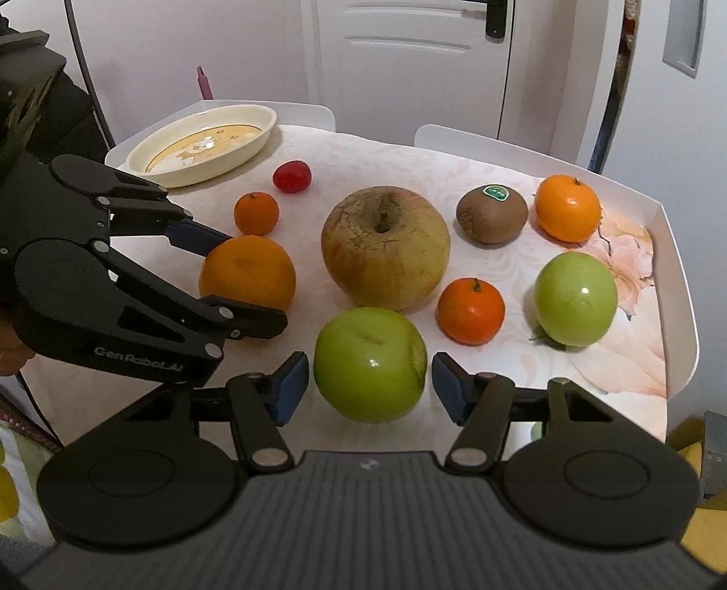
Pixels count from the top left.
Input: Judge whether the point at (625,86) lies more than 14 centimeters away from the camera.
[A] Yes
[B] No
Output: A
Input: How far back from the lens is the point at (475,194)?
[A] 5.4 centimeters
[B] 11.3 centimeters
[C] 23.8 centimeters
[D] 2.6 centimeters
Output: C
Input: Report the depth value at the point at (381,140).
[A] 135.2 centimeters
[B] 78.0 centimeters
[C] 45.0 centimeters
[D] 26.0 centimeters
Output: A
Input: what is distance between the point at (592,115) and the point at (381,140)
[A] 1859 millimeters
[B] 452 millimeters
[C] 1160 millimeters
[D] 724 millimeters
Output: C
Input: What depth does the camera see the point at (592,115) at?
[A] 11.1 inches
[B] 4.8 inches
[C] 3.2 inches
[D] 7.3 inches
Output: A
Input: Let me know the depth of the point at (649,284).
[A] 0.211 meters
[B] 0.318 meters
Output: A
